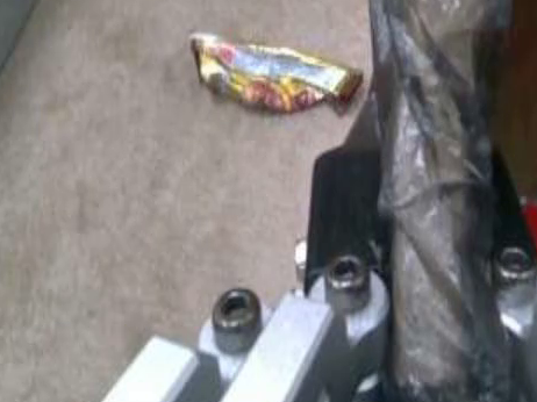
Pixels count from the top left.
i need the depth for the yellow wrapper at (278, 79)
About 68cm.

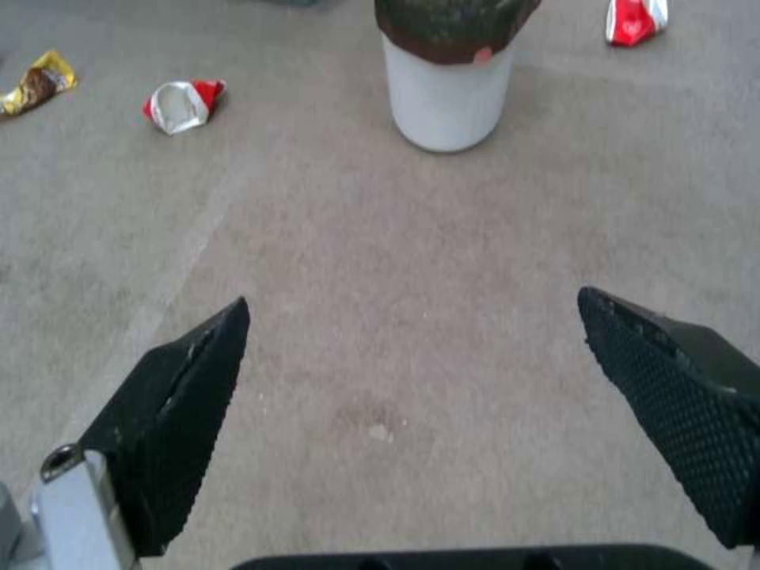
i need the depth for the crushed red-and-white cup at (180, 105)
About 80cm.

